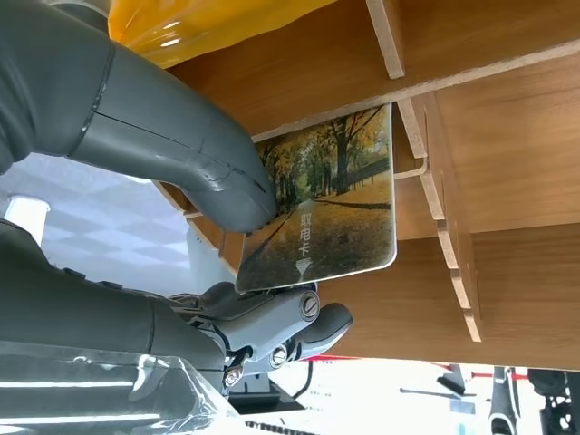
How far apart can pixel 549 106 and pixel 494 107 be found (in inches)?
0.73

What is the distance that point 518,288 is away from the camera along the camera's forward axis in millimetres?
193

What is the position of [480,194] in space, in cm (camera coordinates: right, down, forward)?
(9.0, -1.1, 19.0)

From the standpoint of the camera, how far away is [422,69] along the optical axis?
109 mm

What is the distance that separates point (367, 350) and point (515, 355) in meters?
0.071

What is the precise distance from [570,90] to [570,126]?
0.017 metres

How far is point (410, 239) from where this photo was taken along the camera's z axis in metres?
0.230

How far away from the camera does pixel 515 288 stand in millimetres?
193

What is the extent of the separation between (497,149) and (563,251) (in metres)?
0.064

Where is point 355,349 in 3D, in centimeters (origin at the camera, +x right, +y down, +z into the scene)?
(3.7, 7.5, 22.2)

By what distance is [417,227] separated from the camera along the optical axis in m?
0.220

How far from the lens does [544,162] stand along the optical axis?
0.170 metres

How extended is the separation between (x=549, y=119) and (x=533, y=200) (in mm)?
45

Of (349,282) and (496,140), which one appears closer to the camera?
(496,140)

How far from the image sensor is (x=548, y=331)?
0.180 metres

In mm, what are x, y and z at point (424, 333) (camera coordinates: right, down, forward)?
(70, 61, 206)

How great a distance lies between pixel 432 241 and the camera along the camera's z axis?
224 millimetres

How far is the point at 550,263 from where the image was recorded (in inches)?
7.51

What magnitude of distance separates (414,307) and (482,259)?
1.68 inches
